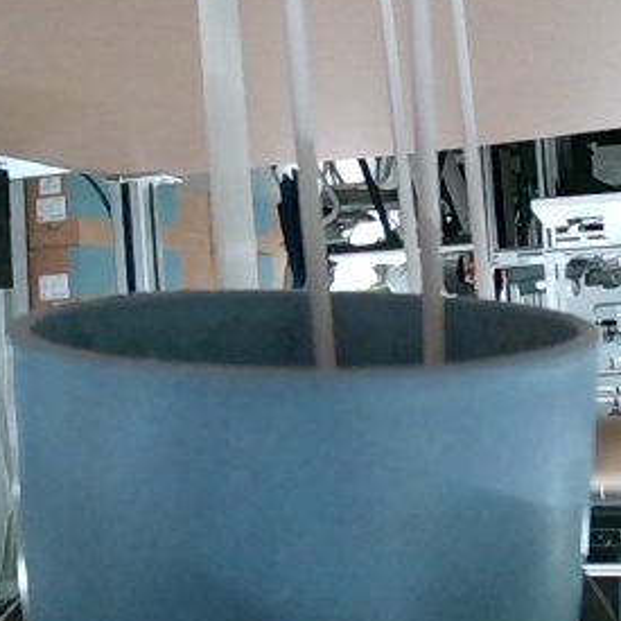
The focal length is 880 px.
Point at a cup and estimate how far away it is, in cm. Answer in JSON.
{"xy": [303, 574], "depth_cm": 8.2}
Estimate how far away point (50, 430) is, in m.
0.091
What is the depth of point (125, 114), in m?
0.623
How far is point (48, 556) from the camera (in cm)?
9.3
